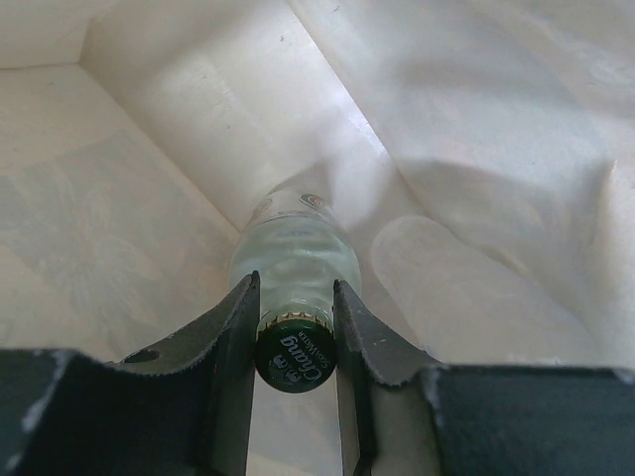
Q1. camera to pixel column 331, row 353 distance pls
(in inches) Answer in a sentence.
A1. Relative to the camera, pixel column 331, row 353 sits at a depth of 4.8 inches.

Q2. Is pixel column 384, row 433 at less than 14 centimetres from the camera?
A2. yes

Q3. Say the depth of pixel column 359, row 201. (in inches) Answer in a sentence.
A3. The camera is separated from pixel column 359, row 201 by 11.7 inches.

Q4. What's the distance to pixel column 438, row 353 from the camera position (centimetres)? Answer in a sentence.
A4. Measured from the camera, pixel column 438, row 353 is 20.1 centimetres away.

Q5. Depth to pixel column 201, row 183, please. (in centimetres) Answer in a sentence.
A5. Looking through the camera, pixel column 201, row 183 is about 27.7 centimetres away.

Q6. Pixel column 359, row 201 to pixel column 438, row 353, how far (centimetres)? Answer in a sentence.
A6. The vector from pixel column 359, row 201 to pixel column 438, row 353 has a length of 13.3 centimetres.

